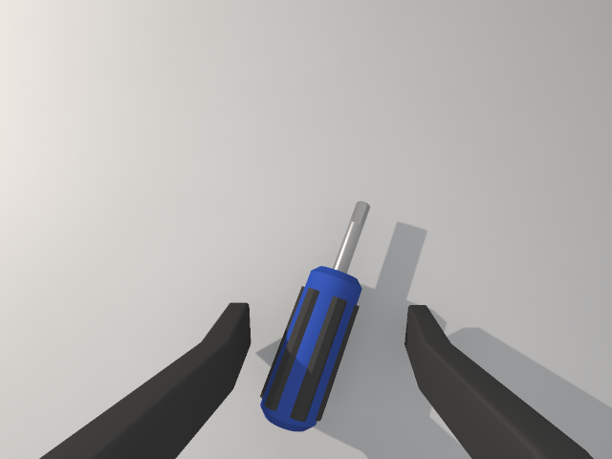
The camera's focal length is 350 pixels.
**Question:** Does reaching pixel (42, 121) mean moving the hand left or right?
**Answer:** left

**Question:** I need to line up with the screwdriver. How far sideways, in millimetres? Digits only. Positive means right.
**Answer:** -5

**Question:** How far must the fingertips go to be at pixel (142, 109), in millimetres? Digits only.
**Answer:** 139

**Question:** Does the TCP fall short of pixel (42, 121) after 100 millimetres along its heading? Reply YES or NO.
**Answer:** NO

